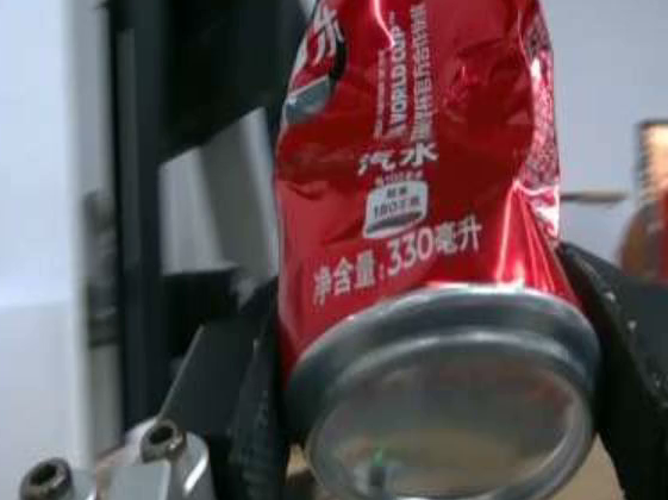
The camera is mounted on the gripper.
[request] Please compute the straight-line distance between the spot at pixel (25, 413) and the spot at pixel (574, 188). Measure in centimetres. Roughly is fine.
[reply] 319 centimetres
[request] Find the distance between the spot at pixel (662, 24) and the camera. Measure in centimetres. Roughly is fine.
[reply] 347 centimetres
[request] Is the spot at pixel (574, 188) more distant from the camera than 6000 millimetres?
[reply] no
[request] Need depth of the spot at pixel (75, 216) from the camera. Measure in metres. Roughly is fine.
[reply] 0.64 metres
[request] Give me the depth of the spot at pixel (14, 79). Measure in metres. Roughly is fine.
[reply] 0.62 metres
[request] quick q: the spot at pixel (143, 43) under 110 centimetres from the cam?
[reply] yes
